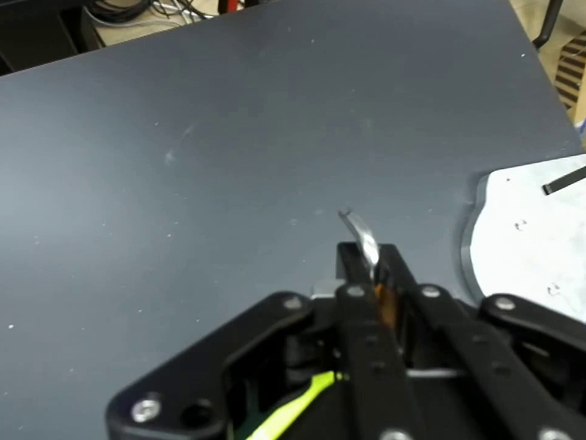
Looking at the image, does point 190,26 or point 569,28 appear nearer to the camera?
point 190,26

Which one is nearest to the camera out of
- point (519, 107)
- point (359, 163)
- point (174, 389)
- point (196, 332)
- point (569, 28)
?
point (174, 389)

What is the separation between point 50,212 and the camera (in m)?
0.383

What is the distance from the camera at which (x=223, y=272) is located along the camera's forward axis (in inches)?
15.91

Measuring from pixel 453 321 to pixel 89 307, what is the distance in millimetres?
344

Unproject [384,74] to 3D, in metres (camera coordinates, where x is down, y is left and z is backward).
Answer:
(-0.154, -0.097, -0.477)

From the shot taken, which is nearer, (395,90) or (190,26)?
(190,26)

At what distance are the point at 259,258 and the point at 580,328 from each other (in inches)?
12.57

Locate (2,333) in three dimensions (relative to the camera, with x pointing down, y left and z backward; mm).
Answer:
(92, 235, -360)

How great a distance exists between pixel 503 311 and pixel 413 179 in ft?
1.167

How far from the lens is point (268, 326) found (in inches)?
4.31

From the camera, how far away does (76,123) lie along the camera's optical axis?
402mm

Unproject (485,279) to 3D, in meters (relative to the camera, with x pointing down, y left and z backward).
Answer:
(0.058, -0.186, -0.434)

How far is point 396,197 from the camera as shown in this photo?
453 mm

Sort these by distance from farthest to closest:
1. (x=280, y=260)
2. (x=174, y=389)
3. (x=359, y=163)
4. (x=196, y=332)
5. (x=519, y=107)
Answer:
(x=519, y=107) > (x=359, y=163) > (x=280, y=260) > (x=196, y=332) > (x=174, y=389)

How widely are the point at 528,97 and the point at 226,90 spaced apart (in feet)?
1.115

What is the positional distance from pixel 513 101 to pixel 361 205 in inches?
8.78

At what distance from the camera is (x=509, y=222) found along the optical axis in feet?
1.476

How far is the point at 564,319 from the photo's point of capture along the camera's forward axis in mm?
115

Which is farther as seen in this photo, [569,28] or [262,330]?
[569,28]

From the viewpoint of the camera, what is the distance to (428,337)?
11.2 cm

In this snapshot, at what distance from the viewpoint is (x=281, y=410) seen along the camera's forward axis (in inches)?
4.55

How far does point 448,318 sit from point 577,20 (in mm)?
1827
